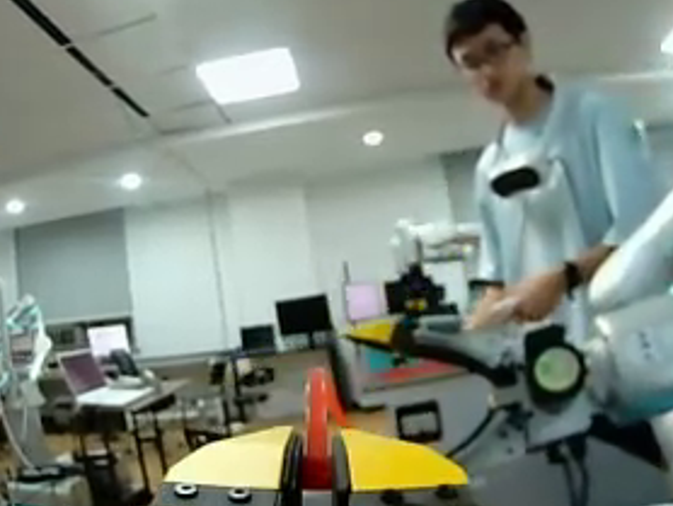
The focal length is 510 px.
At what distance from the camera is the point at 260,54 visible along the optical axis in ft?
9.675

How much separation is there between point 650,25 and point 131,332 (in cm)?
547.9

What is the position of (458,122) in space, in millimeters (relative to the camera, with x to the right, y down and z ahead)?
(1107, -1163, 4424)

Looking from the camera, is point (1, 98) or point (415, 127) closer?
point (1, 98)

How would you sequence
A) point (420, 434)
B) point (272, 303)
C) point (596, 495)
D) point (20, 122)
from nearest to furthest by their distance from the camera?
1. point (596, 495)
2. point (420, 434)
3. point (20, 122)
4. point (272, 303)

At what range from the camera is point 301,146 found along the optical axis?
440.9 centimetres

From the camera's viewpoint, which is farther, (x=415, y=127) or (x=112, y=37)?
(x=415, y=127)

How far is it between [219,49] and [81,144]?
1.649 metres

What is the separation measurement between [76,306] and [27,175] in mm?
1582

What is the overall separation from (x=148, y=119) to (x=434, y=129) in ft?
8.171

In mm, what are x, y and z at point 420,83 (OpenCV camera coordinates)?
(659, -1314, 3817)

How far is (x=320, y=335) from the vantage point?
4.679 m

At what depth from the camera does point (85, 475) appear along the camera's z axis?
2.226 meters

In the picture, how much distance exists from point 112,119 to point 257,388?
242.0cm

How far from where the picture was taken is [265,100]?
3717 millimetres

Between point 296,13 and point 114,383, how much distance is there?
2.283 metres

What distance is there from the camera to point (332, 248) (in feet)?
15.912

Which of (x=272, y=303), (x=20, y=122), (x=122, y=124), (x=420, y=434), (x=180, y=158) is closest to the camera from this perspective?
(x=420, y=434)

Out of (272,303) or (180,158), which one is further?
(272,303)

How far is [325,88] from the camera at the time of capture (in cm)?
363.1

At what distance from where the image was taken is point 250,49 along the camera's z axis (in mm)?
2877

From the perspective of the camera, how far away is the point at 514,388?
364 millimetres

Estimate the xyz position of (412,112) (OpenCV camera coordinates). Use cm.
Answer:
(63.2, -114.6, 407.5)
